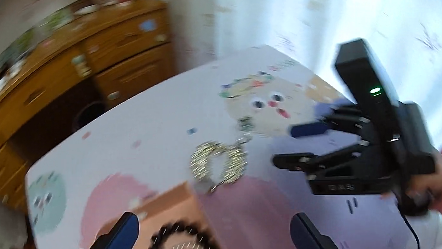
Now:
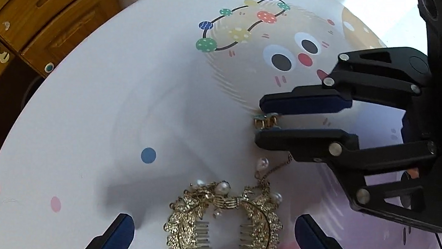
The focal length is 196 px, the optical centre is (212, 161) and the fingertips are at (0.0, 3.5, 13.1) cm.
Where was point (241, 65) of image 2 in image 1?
[237, 104]
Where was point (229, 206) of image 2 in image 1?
[222, 152]
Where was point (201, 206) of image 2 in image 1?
[209, 150]
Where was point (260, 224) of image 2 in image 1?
[235, 161]
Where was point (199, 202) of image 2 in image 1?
[209, 148]
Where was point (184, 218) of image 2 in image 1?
[201, 153]
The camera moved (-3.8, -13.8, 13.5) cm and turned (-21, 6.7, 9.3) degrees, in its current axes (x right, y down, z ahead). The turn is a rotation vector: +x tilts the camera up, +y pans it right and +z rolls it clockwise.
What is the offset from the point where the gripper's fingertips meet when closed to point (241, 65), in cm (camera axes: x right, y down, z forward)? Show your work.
In image 1: (237, 104)
Lens distortion: too large to triangulate
Estimated depth ≈ 13.7 cm
Right of the camera ≈ 2.2 cm
Down from the camera ≈ -7.4 cm
From the fingertips = (right, down, depth) - fingertips = (2.2, -7.4, 13.7) - (0.0, 3.5, 13.1) = (2.2, -10.9, 0.6) cm
If I closed now, would that point be between the fingertips? no
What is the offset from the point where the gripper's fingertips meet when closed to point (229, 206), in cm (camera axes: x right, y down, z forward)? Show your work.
In image 1: (222, 152)
Lens distortion: small
Without the rotation = (222, 152) rotated by (21, -6.7, -9.3) degrees = (191, 76)
Disparity in y = 76 - 206 = -130 px
Pixels from centre = 76 - 161 = -85 px
Depth = (focal length · move down - pixels from centre · move ahead) / disparity = (196 · (-13.8) - (-85) · 13.5) / (-130) = (-2704.8 - (-1147.5)) / (-130) = -1557.3 / (-130) = 12.0 cm
Right of the camera = (x - centre x) · depth / focal length = (229 - 212) · 12.0 / 196 = 1.0 cm
Down from the camera = (y - centre y) · depth / focal length = (206 - 161) · 12.0 / 196 = 2.8 cm
From the fingertips = (right, down, depth) - fingertips = (1.0, 2.8, 12.0) - (0.0, 3.5, 13.1) = (1.0, -0.7, -1.1) cm
If I closed now, would that point be between the fingertips? yes
